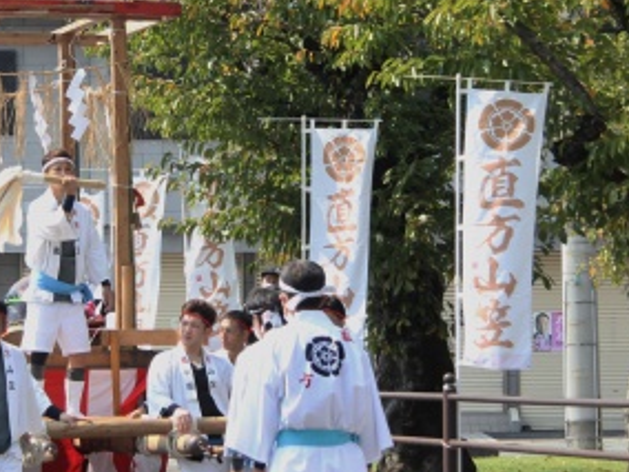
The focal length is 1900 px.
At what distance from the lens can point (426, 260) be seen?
17.9 meters

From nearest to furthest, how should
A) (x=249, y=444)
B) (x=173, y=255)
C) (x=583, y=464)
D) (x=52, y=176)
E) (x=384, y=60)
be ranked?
1. (x=249, y=444)
2. (x=52, y=176)
3. (x=384, y=60)
4. (x=583, y=464)
5. (x=173, y=255)

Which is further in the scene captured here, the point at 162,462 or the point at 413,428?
the point at 413,428

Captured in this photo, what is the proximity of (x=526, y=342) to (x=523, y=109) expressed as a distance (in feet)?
5.43

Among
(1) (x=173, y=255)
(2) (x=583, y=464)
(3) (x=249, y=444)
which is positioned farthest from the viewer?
(1) (x=173, y=255)

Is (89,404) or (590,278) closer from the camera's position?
(89,404)

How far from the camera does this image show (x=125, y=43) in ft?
49.1

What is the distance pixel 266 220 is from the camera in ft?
60.1

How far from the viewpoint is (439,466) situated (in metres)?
18.6

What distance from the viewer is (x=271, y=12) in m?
17.5

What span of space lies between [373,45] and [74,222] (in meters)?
3.27

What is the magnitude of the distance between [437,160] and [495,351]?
4471mm

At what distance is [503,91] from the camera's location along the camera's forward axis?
13.6 m

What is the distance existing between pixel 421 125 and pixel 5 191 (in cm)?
450

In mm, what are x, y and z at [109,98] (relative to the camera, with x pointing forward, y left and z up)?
(15122, 1638, 1099)

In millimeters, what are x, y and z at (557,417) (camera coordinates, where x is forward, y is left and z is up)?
(37468, -4704, -3530)

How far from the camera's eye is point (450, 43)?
15335mm

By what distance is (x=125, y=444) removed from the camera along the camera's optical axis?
1392cm

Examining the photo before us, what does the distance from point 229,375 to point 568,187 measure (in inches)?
155

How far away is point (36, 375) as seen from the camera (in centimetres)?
1386

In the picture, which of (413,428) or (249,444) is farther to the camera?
(413,428)

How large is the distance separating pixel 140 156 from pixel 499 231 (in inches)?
866

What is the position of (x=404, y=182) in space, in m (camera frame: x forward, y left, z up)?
(17.41, -0.82, 0.49)
